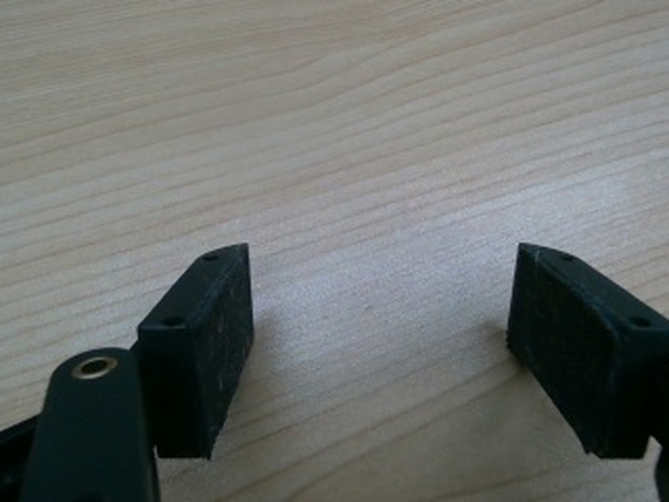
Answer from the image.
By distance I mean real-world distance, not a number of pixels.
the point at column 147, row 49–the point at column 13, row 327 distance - 4.3 inches.
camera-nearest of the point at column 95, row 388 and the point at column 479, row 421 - The point at column 95, row 388.
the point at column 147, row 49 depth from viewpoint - 6.6 inches.
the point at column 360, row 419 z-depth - 4.0 inches.
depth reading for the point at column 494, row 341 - 4.3 inches.
